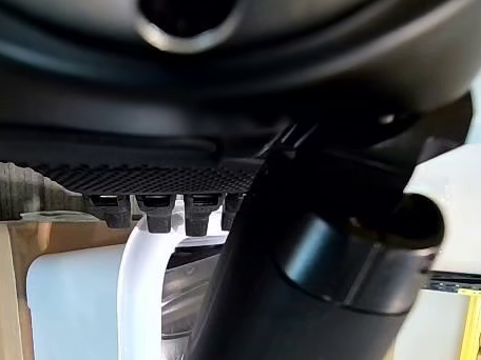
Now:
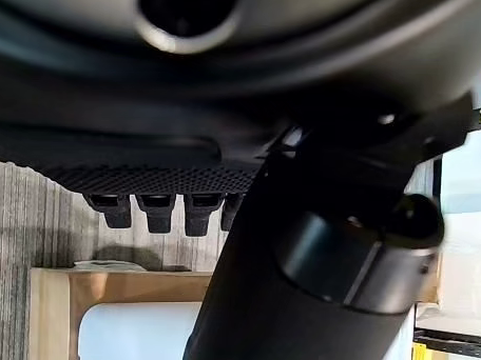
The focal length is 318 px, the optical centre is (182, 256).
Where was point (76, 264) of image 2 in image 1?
[22, 216]
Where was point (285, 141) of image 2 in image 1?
on the gripper
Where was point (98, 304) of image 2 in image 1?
[43, 255]
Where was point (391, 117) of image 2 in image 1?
on the gripper
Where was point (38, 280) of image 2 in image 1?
out of view
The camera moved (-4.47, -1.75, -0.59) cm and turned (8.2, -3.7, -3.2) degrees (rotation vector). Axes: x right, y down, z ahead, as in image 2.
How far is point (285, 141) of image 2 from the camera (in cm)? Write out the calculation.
Match in image 1: it moves with the camera, so can't triangulate
Depth ≈ 5.6 cm
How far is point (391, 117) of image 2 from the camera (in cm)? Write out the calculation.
Match in image 1: it moves with the camera, so can't triangulate
Depth ≈ 5.0 cm
